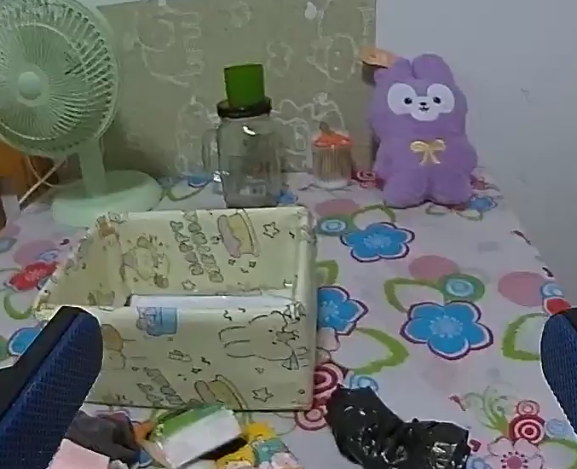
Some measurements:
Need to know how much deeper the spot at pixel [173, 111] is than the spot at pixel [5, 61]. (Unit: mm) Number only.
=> 255
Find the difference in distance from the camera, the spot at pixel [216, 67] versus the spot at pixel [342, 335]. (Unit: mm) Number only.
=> 309
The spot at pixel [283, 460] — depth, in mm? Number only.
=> 307
